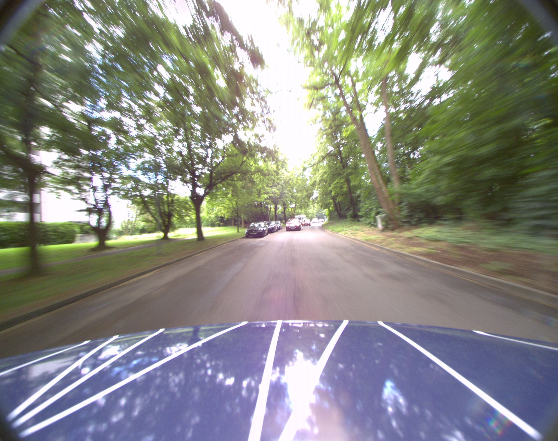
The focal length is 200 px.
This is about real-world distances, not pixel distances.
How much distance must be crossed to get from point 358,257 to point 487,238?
4.02 m

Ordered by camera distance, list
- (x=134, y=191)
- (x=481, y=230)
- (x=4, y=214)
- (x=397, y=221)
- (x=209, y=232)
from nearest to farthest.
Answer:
(x=481, y=230)
(x=397, y=221)
(x=4, y=214)
(x=134, y=191)
(x=209, y=232)

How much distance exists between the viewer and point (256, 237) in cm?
1769

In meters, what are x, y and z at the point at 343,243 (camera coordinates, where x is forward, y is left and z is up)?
(12.76, -4.12, -1.33)

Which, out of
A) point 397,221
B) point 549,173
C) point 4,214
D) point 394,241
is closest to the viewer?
point 549,173

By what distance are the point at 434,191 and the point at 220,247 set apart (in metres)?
12.2

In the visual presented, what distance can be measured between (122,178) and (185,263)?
16999 mm

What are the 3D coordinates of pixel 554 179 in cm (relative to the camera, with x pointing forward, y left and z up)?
(419, -587, 93)

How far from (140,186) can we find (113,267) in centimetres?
1553

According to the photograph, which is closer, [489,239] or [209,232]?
[489,239]

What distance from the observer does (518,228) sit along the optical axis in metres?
5.40

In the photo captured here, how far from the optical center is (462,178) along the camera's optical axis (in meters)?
8.12

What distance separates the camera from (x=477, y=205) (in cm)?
729

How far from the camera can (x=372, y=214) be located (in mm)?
14143

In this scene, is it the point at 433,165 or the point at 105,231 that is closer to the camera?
the point at 433,165

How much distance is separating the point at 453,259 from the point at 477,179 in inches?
159

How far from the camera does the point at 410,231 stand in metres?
10.6

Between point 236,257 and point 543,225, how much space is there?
9.70 metres

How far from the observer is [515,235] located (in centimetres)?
578

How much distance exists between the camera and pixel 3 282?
667cm

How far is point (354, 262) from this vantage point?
7.32 m

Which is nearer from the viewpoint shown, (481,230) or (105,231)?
(481,230)

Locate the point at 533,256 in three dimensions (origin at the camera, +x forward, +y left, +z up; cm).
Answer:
(461, -595, -80)
